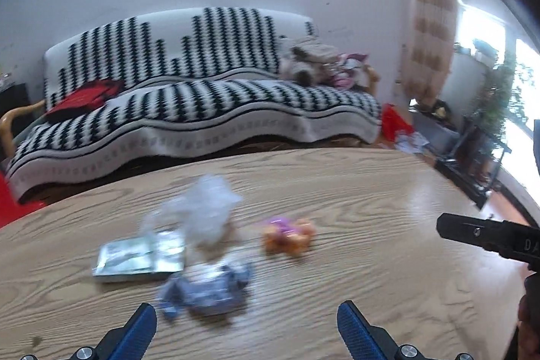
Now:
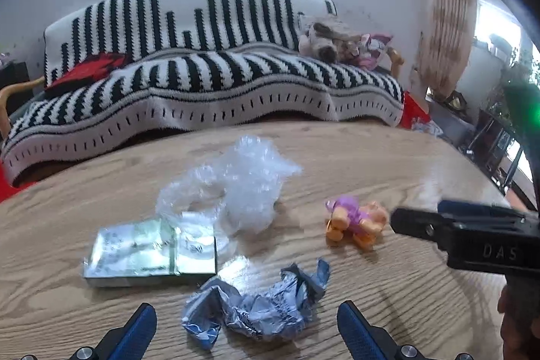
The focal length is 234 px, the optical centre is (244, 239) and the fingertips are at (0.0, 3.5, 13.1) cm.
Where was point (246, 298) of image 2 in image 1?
[192, 285]
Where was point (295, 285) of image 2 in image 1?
[226, 277]
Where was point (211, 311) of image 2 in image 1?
[174, 295]
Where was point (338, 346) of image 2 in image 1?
[264, 322]
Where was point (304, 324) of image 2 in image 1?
[231, 302]
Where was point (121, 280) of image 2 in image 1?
[119, 277]
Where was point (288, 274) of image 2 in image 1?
[222, 270]
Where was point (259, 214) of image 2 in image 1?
[209, 232]
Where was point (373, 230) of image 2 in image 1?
[299, 240]
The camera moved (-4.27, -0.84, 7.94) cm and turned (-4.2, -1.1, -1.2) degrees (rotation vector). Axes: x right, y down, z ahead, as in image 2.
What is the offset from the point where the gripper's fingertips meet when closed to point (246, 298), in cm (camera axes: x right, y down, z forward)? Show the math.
Match in image 1: (192, 285)
Lens distortion: small
With the camera's turn undone = (192, 285) rotated by (4.2, 1.1, 1.2) degrees = (197, 266)
Disparity in x = 197 − 246 = -49 px
Pixels from centre = 197 − 244 = -47 px
Depth = (focal length × move right − pixels from centre × move ahead) / disparity = (234 × (-4.27) − (-47) × 7.94) / (-49) = (-999.18 − (-373.18)) / (-49) = -626 / (-49) = 12.8 cm
Right of the camera = (x − centre x) × depth / focal length = (246 − 244) × 12.8 / 234 = 0.1 cm
Down from the camera = (y − centre y) × depth / focal length = (298 − 239) × 12.8 / 234 = 3.2 cm
Offset = (right, down, depth) − fingertips = (0.1, 3.2, 12.8) − (0.0, 3.5, 13.1) = (0.1, -0.3, -0.3) cm
Would the fingertips close on that exact spot? yes
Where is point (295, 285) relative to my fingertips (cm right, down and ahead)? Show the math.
Match in image 1: (226, 277)
Lens distortion: small
With the camera's turn undone = (226, 277) rotated by (4.2, 1.1, 1.2) degrees = (230, 259)
Disparity in x = 230 − 295 = -65 px
Pixels from centre = 230 − 244 = -14 px
Depth = (focal length × move right − pixels from centre × move ahead) / disparity = (234 × (-4.27) − (-14) × 7.94) / (-65) = (-999.18 − (-111.16)) / (-65) = -888.02 / (-65) = 13.7 cm
Right of the camera ≈ 3.1 cm
Down from the camera ≈ 2.8 cm
Offset = (right, down, depth) − fingertips = (3.1, 2.8, 13.7) − (0.0, 3.5, 13.1) = (3.1, -0.7, 0.6) cm
Would the fingertips close on that exact spot? maybe
